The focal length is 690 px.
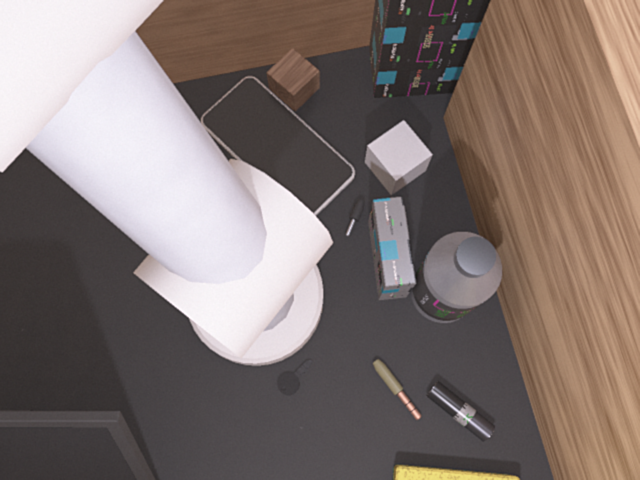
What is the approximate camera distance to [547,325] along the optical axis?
0.551 meters

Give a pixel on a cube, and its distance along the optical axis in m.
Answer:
[293,79], 0.683 m

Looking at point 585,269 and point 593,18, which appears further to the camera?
point 585,269

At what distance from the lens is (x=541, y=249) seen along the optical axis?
1.726 feet

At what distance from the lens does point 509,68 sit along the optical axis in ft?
1.663

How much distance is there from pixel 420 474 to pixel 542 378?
135 mm

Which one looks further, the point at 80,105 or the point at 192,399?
the point at 192,399

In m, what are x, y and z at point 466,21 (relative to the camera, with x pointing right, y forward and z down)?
(0.126, 0.587, -0.187)

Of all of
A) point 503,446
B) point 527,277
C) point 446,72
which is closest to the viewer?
point 527,277

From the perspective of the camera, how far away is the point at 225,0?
3.499 ft

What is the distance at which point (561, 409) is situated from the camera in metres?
0.563

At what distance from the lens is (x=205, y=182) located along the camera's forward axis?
1.219 ft

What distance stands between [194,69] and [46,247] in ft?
2.125

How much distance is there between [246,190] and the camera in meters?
0.429

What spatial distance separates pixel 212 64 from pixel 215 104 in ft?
1.856

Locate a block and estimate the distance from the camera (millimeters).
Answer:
(397,157), 655 millimeters

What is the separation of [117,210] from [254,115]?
1.211 ft

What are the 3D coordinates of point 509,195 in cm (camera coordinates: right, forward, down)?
(15.7, 56.9, -3.7)

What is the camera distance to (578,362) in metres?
0.505
